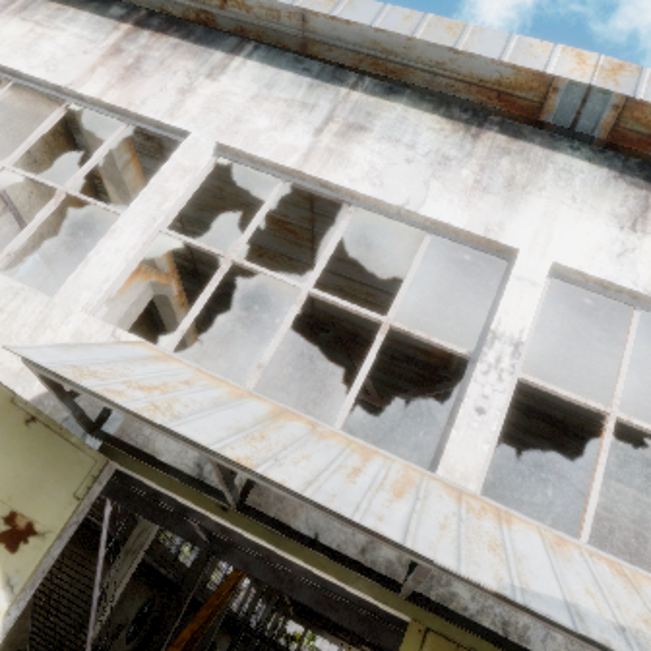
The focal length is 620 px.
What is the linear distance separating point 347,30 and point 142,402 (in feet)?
18.8

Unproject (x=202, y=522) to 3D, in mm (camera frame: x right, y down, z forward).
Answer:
(-1096, 1721, 5613)

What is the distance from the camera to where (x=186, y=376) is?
5.26m

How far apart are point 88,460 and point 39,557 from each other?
0.79 m

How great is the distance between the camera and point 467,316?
11.8 metres

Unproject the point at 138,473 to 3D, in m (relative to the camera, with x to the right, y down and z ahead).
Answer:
(-1.60, 1.24, 5.36)

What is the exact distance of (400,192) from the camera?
6.94 m

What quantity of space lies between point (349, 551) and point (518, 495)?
45.5 feet

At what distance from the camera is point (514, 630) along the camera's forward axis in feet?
15.9

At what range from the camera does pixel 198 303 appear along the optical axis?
21.0 ft

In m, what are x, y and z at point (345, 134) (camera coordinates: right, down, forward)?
(0.24, -2.34, 7.39)

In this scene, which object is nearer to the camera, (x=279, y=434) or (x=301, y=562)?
(x=279, y=434)

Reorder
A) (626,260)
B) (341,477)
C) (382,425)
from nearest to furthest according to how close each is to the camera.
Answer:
(341,477)
(626,260)
(382,425)

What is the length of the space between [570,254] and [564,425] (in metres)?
7.66

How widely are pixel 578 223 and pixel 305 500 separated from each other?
4655mm

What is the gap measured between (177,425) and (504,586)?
2.13m

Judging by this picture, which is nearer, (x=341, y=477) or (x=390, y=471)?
(x=341, y=477)

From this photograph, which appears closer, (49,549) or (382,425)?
(49,549)

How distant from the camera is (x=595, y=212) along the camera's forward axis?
683 centimetres

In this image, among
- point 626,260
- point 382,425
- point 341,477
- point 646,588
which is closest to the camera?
point 341,477

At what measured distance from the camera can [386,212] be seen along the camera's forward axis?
700cm

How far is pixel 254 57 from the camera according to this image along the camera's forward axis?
810 cm

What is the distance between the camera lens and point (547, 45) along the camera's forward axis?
7.28 m
